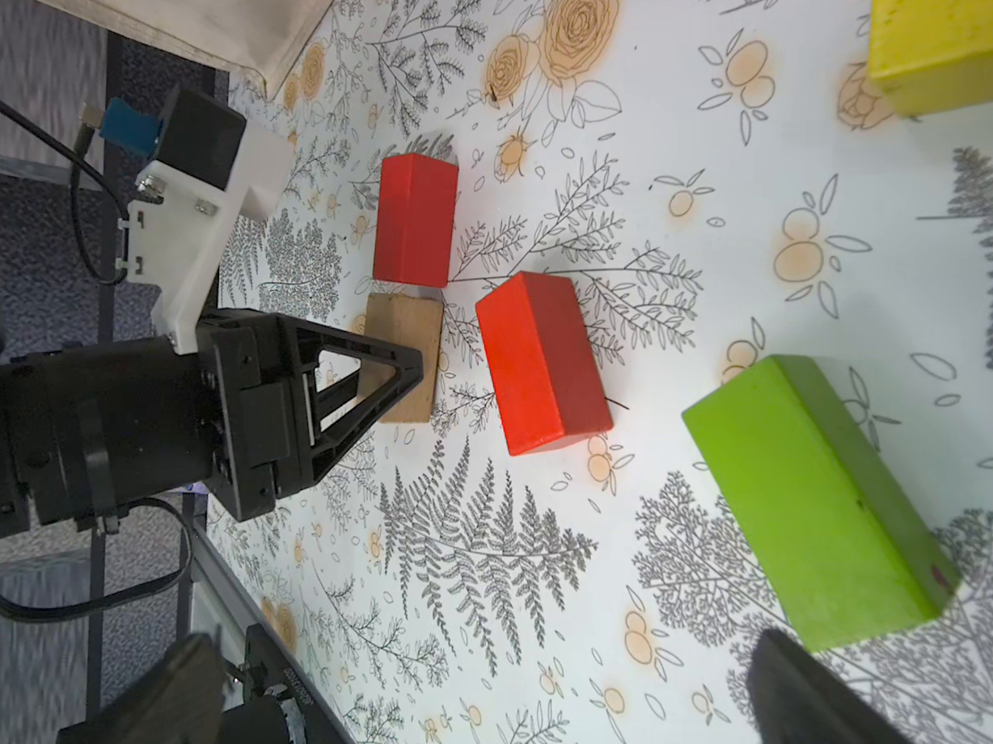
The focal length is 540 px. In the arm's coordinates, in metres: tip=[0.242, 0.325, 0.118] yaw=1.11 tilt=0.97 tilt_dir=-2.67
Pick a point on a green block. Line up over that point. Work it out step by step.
Green block: at (818, 501)
Spot straight below the gripper: (753, 543)
Gap right in the image ≈ 0.027 m
Gap up in the image ≈ 0.020 m
Image right, in the arm's axes = (cos(yaw), sin(yaw)) = (cos(1.11), sin(1.11)) = (0.445, 0.896)
Image up, in the arm's axes = (-sin(yaw), cos(yaw)) = (-0.896, 0.445)
Move = gap right * image right + gap up * image up = 0.027 * (0.445, 0.896) + 0.020 * (-0.896, 0.445) = (-0.006, 0.033) m
New position = tip + move = (0.242, 0.325) + (-0.006, 0.033) = (0.236, 0.358) m
Length of the move = sqrt((-0.006)^2 + 0.033^2) = 0.034 m
Lined up before the move (within 0.02 m)? 0.034 >= 0.02, so no
